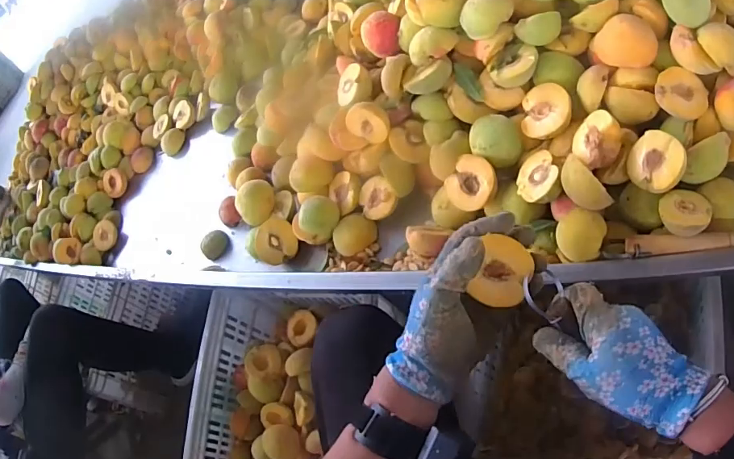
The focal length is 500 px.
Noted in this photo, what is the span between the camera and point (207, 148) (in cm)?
95.1

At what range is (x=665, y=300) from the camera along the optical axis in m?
0.69

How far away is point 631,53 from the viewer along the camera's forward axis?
0.44 metres

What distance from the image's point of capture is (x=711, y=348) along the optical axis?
497mm

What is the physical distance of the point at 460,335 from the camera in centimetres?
38.9

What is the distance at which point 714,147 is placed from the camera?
1.282ft

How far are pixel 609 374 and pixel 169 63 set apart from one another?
1.18m

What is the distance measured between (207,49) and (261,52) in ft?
0.54

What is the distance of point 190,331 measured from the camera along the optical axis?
1288mm

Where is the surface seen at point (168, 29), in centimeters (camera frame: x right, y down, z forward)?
(-55.4, -50.2, 117.3)

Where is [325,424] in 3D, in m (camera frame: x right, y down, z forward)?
(-0.055, 0.220, 0.536)

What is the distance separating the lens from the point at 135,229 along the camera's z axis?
963mm

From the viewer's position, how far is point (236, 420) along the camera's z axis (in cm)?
85.7

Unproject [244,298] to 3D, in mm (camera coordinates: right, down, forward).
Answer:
(-253, 140, 986)
